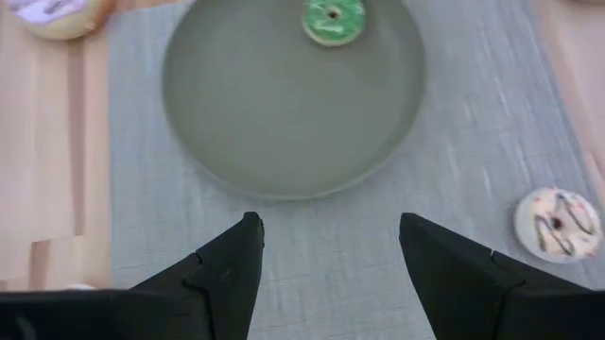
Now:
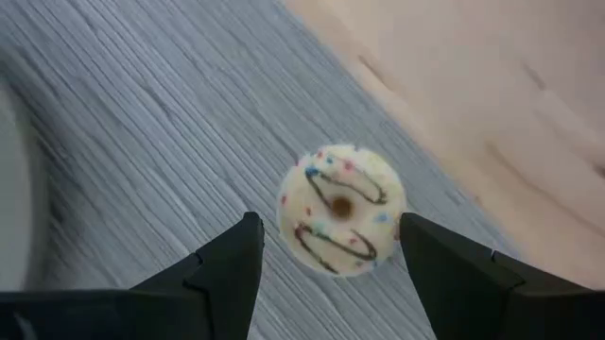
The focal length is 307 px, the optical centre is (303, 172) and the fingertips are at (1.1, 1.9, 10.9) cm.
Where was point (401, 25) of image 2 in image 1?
out of view
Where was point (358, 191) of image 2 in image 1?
[576, 220]
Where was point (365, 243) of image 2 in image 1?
[569, 244]
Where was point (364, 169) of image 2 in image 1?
[588, 212]
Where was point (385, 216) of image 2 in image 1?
[588, 240]
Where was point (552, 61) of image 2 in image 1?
out of view
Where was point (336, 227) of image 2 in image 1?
[554, 229]
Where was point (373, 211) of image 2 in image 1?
[580, 233]
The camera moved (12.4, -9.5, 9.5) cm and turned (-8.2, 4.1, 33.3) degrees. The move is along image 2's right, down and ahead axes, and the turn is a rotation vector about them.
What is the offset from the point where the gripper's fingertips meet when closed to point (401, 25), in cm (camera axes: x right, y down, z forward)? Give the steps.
Same point in image 1: out of view, so can't triangulate
Estimated depth ≈ 13.0 cm
Right of the camera = (x - centre x) · depth / focal length = (401 - 303) · 13.0 / 307 = 4.1 cm
Down from the camera = (y - centre y) · depth / focal length = (25 - 172) · 13.0 / 307 = -6.2 cm
From the fingertips = (right, down, depth) - fingertips = (4.1, -6.2, 13.0) - (1.1, 1.9, 10.9) = (3.0, -8.1, 2.1) cm
Between the fingers? no
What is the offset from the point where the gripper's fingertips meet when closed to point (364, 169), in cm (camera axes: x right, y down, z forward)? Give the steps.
Same point in image 1: (588, 212)
Lens distortion: small
With the camera's turn undone = (588, 212) rotated by (8.2, -4.1, -33.3) degrees = (522, 18)
Parallax in x = 522 - 364 = 158 px
Pixels from centre = 522 - 303 = 219 px
Depth = (focal length · move right - pixels from centre · move ahead) / parallax = (307 · 12.4 - 219 · 9.5) / 158 = (3806.8 - 2080.5) / 158 = 1726.3 / 158 = 10.9 cm
Right of the camera = (x - centre x) · depth / focal length = (364 - 303) · 10.9 / 307 = 2.2 cm
Down from the camera = (y - centre y) · depth / focal length = (169 - 172) · 10.9 / 307 = -0.1 cm
From the fingertips = (right, down, depth) - fingertips = (2.2, -0.1, 10.9) - (1.1, 1.9, 10.9) = (1.1, -2.0, 0.0) cm
Between the fingers? no
